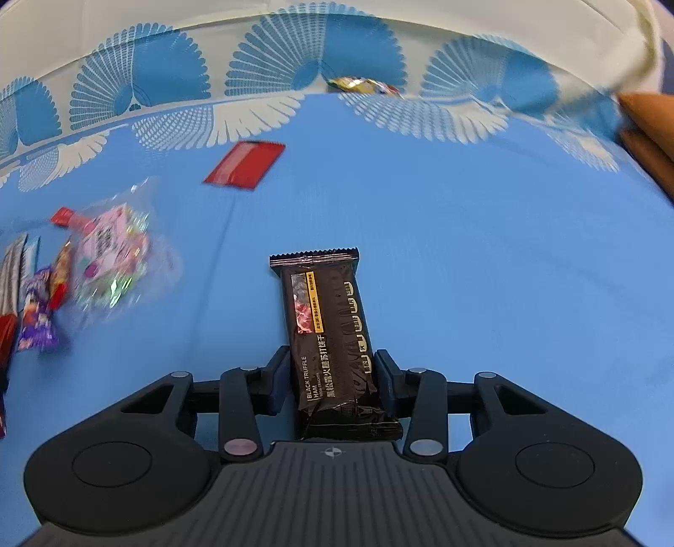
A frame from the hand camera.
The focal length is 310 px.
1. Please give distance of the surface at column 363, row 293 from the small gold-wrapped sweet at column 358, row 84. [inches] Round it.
~14 inches
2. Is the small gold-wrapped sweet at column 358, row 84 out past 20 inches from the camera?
No.
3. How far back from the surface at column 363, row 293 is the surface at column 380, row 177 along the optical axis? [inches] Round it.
Just about 3 inches.
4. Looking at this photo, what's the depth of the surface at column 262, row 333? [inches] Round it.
Roughly 7 inches from the viewpoint.
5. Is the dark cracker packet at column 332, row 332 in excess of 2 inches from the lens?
Yes.
